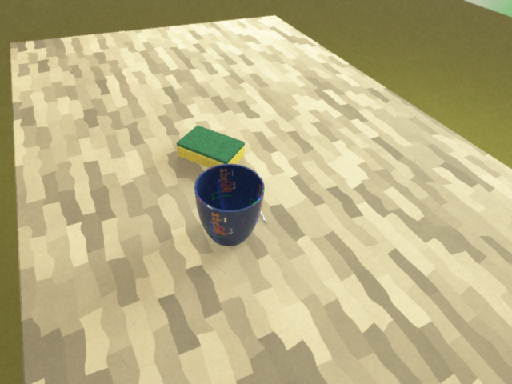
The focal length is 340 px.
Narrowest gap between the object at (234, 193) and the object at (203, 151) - 7.0 centimeters
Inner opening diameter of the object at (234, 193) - 7.4 centimeters
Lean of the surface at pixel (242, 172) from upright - 1 degree
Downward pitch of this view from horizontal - 44 degrees
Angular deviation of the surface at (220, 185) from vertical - 5 degrees
